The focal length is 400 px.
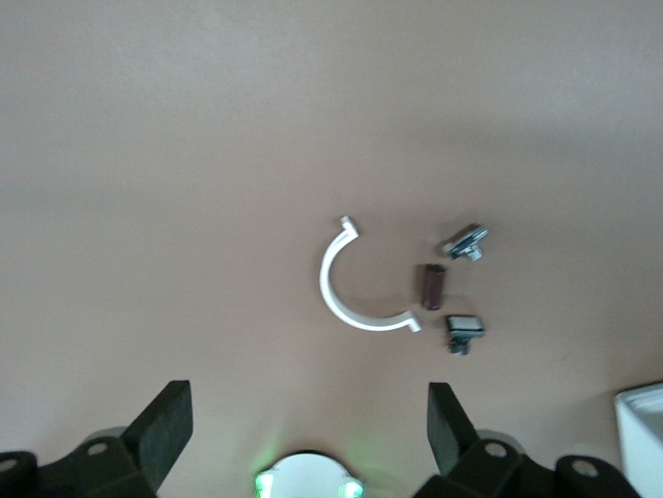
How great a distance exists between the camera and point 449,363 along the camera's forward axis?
2.084 ft

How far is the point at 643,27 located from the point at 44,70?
0.71 metres

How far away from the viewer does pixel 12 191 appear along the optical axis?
1.820 ft

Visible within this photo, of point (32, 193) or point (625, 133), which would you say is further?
point (32, 193)

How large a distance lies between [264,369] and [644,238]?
1.932 feet

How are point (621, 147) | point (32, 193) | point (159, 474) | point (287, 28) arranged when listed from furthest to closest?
point (32, 193), point (621, 147), point (287, 28), point (159, 474)

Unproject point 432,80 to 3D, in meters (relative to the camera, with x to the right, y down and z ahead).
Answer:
(0.118, -0.208, 0.481)

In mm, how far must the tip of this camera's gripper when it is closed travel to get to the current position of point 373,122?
411

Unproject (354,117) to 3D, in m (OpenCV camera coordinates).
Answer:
(0.025, -0.169, 0.501)

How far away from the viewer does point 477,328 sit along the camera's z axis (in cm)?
58.0

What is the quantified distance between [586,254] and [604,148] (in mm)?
145

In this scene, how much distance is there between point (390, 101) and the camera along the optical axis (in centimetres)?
49.2

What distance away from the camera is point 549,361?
0.63 m

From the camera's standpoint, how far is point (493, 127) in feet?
1.64

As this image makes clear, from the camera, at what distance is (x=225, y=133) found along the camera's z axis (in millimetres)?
514

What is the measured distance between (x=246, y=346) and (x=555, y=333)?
479 millimetres

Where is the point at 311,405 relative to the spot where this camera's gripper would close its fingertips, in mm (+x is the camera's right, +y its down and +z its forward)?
(-29, 194, 513)

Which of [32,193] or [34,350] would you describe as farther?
[34,350]

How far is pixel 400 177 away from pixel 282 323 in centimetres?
28.0

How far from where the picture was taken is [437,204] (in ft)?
1.77

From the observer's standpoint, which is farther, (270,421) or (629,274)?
(270,421)

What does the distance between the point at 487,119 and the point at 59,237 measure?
2.007 feet

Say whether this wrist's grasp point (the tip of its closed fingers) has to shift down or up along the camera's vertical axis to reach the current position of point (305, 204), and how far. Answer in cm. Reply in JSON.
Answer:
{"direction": "up", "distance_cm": 12.8}

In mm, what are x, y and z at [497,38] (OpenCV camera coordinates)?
(189, -249, 462)

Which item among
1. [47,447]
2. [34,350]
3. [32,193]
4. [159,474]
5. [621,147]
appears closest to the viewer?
[159,474]

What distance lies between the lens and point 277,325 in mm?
620

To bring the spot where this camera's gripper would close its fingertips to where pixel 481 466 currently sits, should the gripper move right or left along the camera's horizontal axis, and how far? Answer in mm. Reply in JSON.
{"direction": "right", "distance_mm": 47}
